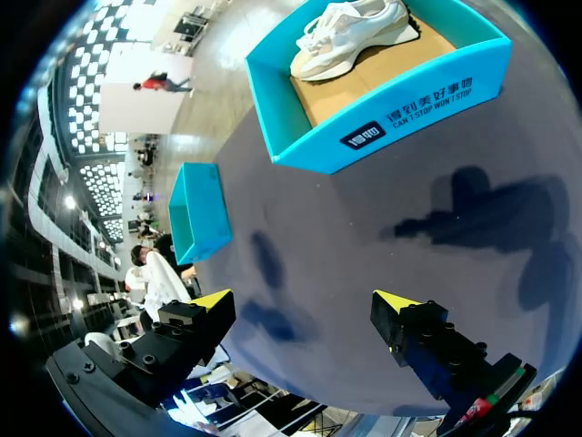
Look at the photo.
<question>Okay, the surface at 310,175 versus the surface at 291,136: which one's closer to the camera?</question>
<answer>surface at 291,136</answer>
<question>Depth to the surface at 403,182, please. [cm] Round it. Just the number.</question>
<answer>27</answer>
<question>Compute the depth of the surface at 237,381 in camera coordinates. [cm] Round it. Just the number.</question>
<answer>299</answer>
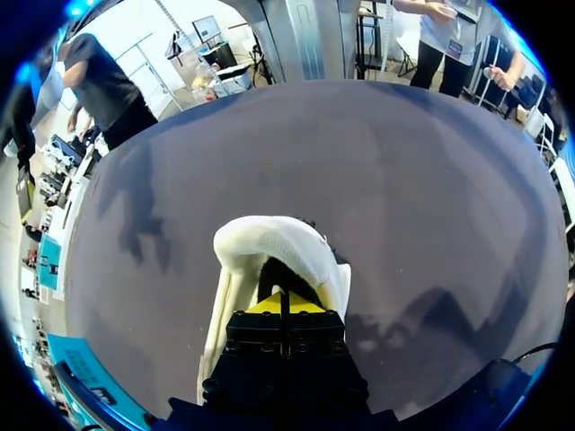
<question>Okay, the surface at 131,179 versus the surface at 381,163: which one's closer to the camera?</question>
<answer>surface at 381,163</answer>
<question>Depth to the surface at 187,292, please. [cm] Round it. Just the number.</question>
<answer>19</answer>
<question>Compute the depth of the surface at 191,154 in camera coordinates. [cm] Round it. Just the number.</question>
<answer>28</answer>
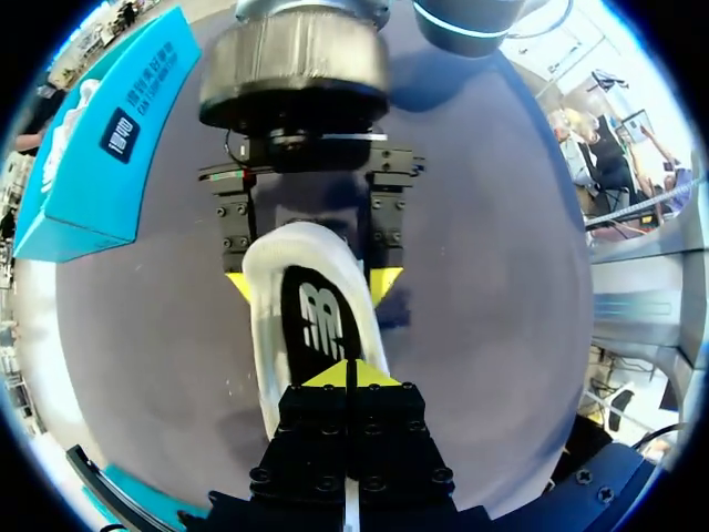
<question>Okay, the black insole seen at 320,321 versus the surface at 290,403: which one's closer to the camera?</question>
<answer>surface at 290,403</answer>
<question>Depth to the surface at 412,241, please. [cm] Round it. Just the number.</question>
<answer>21</answer>
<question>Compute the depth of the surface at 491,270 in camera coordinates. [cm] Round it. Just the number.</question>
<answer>21</answer>
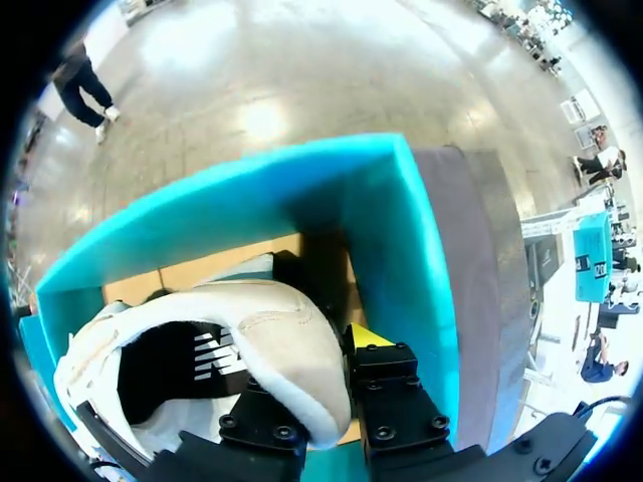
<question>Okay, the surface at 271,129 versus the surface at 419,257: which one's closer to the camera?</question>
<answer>surface at 419,257</answer>
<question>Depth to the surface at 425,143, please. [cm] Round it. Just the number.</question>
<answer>117</answer>
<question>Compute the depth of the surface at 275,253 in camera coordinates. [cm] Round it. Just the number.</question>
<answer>20</answer>
